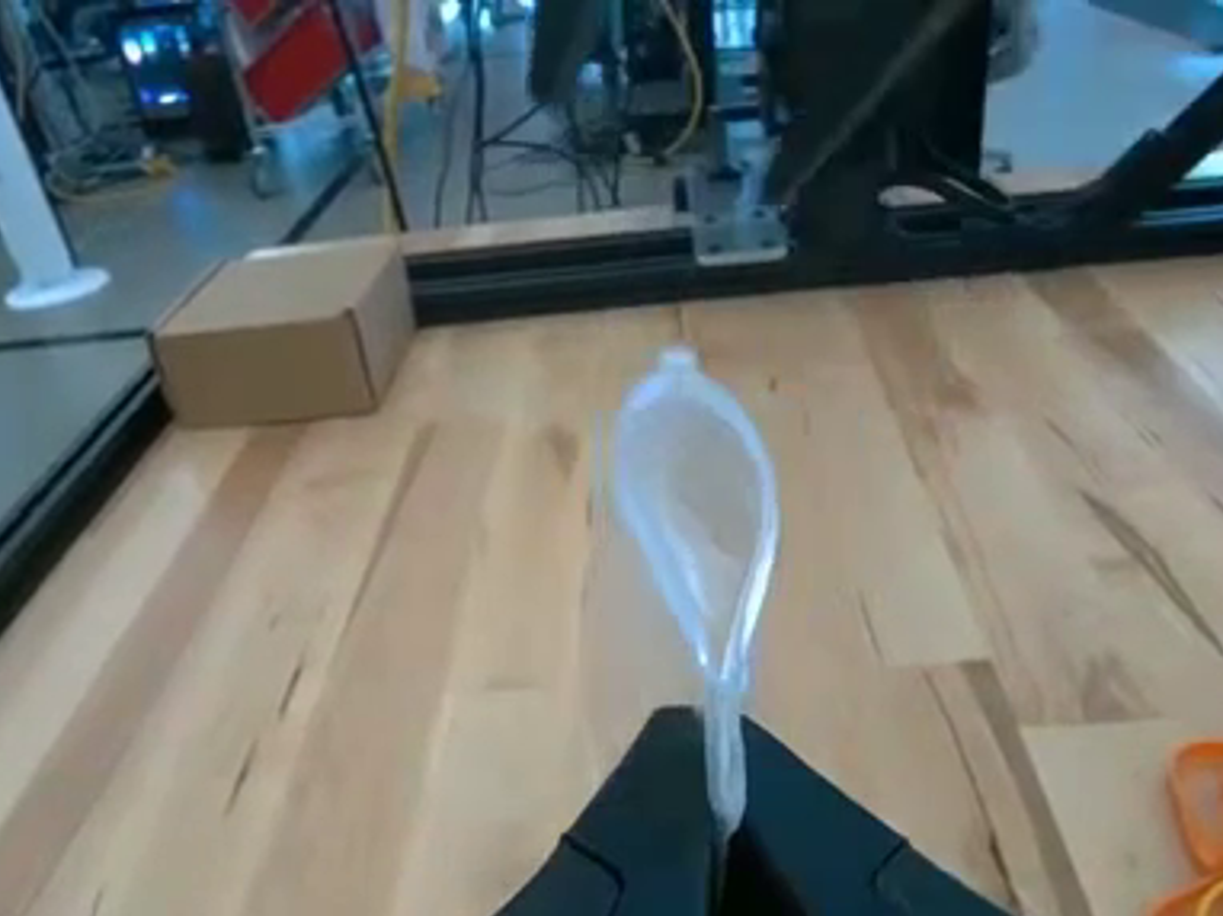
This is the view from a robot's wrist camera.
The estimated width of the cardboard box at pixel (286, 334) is 130 millimetres.
